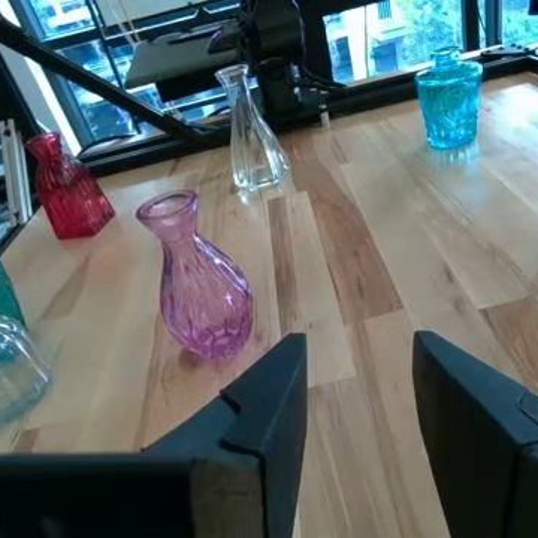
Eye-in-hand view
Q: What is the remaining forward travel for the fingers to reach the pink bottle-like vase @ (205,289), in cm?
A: Approximately 18.5 centimeters.
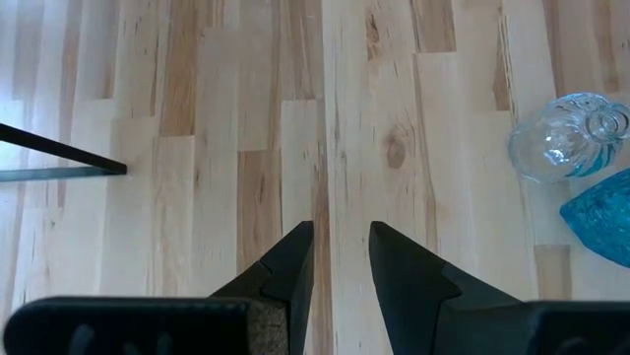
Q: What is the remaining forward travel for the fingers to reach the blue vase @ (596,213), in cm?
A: Approximately 11.3 centimeters.
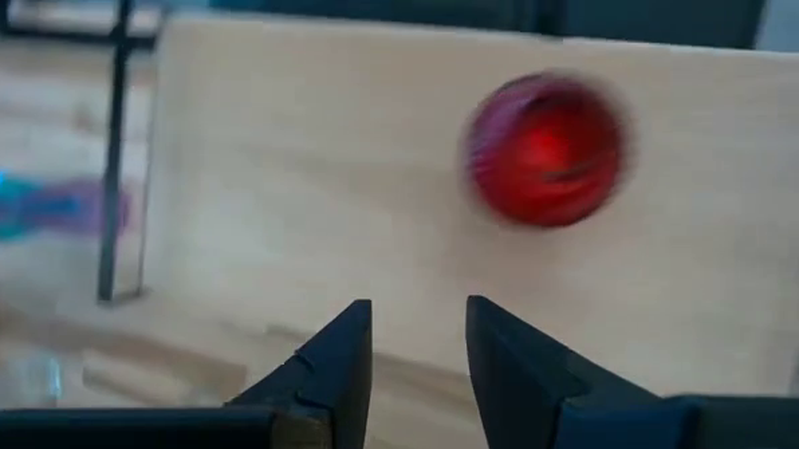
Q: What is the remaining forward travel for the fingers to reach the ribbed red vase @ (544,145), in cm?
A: Approximately 6.0 centimeters.
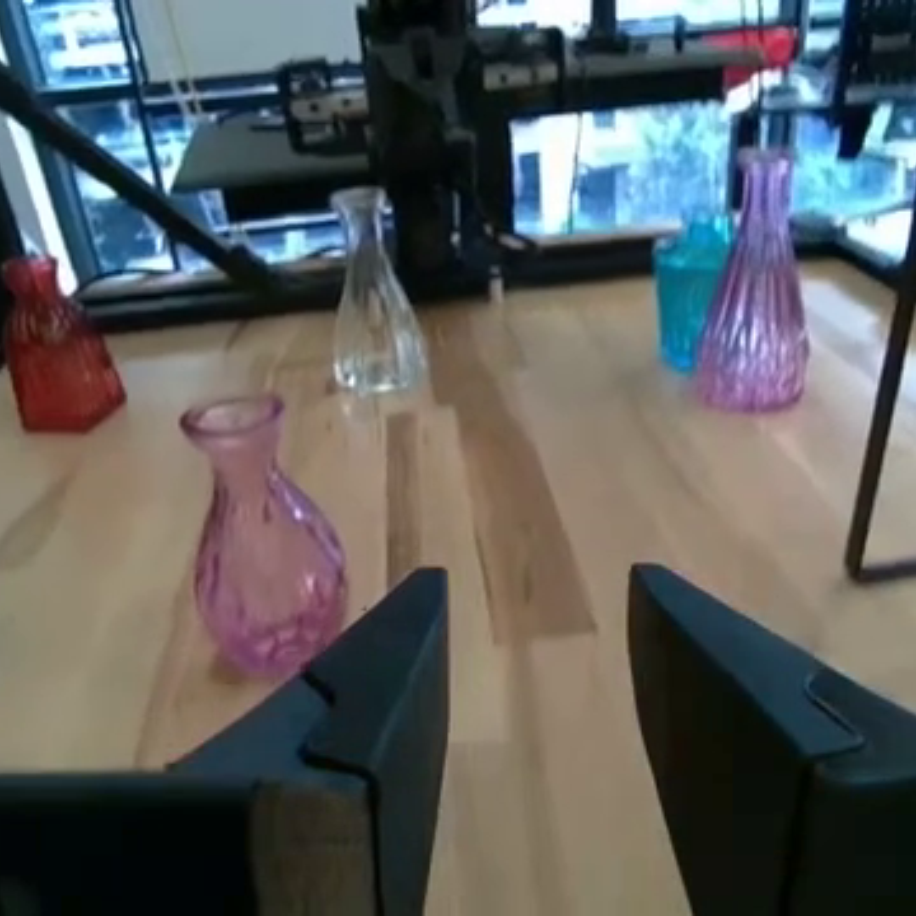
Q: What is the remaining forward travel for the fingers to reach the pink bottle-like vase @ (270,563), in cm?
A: Approximately 17.9 centimeters.
